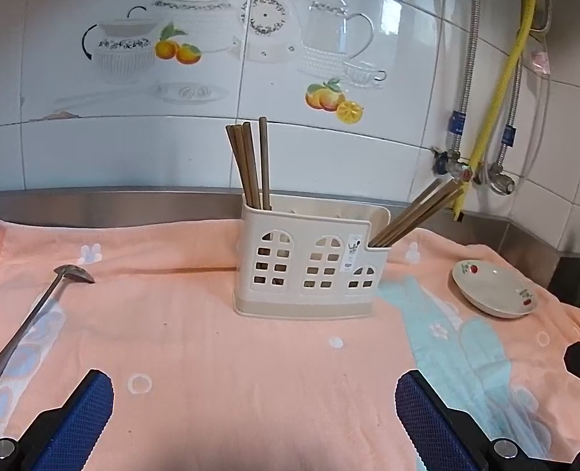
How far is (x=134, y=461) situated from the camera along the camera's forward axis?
219 mm

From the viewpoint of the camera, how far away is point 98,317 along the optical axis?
1.201 feet

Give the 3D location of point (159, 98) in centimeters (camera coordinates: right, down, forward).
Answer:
(-17.7, -19.7, 44.6)

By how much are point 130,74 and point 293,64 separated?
23.2cm

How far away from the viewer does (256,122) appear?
0.502m

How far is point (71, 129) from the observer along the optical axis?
421 millimetres

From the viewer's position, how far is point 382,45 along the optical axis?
49.8cm

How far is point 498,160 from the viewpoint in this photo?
613mm

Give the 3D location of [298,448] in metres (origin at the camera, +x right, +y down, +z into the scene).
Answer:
(0.011, 0.184, 0.266)

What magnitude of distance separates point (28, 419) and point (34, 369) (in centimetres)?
6.0

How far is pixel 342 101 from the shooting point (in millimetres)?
523

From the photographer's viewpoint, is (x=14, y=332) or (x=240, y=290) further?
(x=240, y=290)

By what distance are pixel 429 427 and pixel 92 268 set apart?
481 millimetres

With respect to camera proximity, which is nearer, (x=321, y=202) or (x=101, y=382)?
(x=101, y=382)

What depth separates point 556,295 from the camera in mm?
577

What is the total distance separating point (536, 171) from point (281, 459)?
771 mm

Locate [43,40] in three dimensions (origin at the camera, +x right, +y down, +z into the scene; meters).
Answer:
(-0.332, -0.291, 0.349)

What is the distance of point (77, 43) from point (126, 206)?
0.257 meters

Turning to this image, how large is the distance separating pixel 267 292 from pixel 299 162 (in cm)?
22.5

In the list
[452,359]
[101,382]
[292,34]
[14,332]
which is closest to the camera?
[101,382]

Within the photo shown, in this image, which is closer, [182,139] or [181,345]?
[181,345]

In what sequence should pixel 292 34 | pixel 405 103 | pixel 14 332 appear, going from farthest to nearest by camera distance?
pixel 405 103 > pixel 292 34 > pixel 14 332

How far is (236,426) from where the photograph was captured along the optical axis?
278 mm
